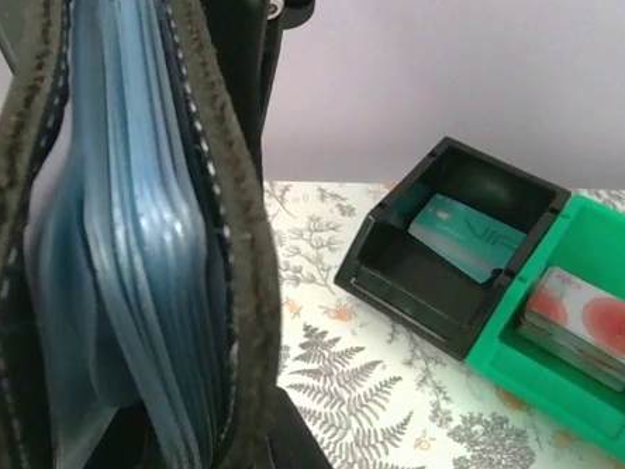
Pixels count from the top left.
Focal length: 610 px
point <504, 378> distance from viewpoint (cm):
49
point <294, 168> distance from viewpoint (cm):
70
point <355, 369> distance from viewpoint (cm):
51
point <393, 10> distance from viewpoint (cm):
57
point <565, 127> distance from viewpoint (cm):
69
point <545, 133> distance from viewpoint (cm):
69
